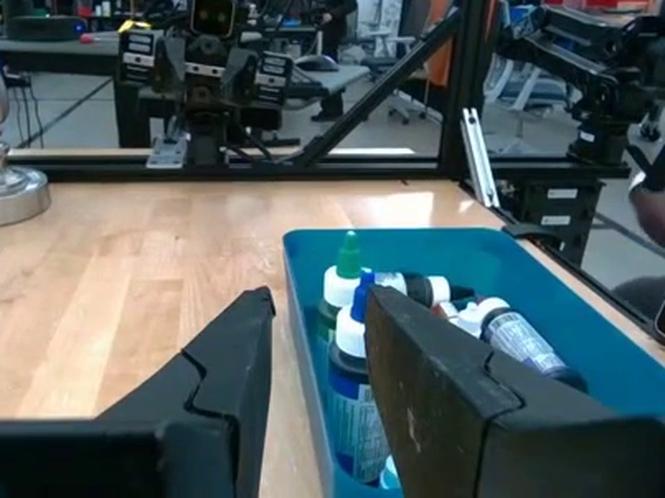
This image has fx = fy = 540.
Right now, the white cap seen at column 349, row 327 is 16.3 centimetres from the gripper tips.
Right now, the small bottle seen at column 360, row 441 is 19.4 centimetres from the gripper tips.
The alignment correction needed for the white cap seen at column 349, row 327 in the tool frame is 3.2 centimetres right and 9.1 centimetres down.
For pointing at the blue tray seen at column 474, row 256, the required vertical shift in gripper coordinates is down.
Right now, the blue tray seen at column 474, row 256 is 38.8 centimetres from the gripper tips.
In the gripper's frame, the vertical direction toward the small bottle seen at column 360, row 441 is down.
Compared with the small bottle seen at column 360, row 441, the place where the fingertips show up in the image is higher.
